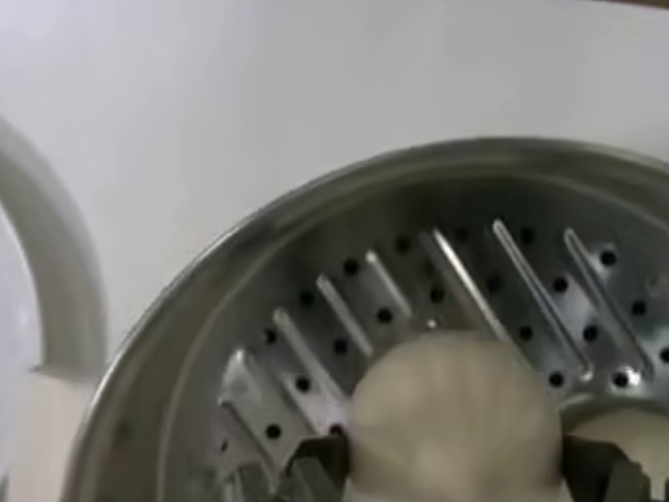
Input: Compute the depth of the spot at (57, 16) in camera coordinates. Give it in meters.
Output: About 0.431 meters from the camera.
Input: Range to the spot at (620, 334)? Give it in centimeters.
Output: The camera is 25.6 centimeters from the spot at (620, 334).
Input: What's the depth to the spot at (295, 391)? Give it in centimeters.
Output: The spot at (295, 391) sits about 27.3 centimeters away.
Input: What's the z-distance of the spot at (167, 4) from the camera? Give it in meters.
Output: The depth is 0.423 meters.
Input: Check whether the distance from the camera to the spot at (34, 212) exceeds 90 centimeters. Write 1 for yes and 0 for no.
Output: 0
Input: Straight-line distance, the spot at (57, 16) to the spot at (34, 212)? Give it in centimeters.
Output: Estimated: 12.2 centimeters.
